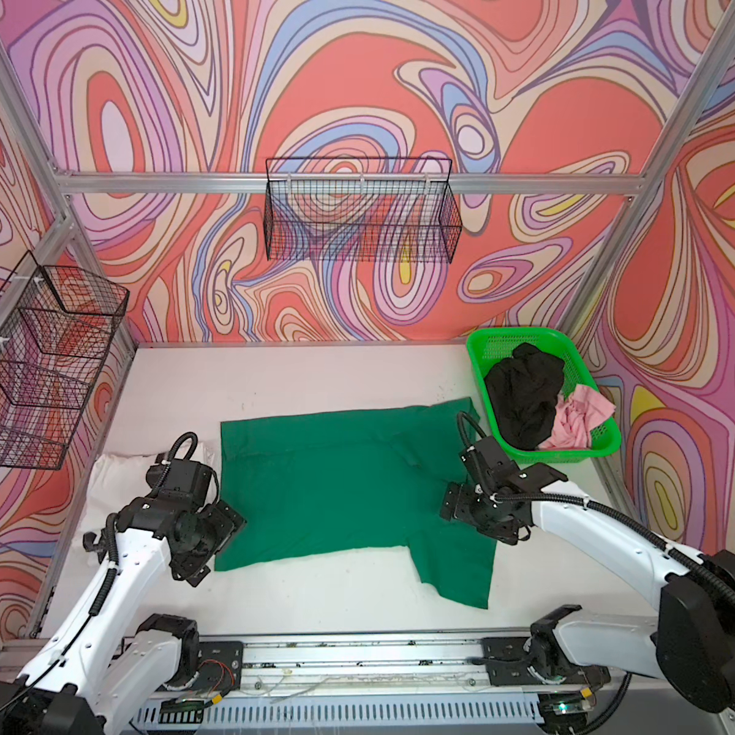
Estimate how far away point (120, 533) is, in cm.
54.0
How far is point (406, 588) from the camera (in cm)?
83.6
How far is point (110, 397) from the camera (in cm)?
117.7
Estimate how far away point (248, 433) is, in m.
1.041
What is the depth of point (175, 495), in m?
0.637
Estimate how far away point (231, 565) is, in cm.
85.4
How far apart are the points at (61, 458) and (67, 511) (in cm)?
37.5
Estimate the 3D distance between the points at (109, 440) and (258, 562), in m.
0.469
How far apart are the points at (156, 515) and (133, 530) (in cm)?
3.1
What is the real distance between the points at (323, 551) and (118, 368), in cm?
76.7
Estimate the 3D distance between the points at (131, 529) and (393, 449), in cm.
61.8
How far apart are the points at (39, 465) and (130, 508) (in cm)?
23.6
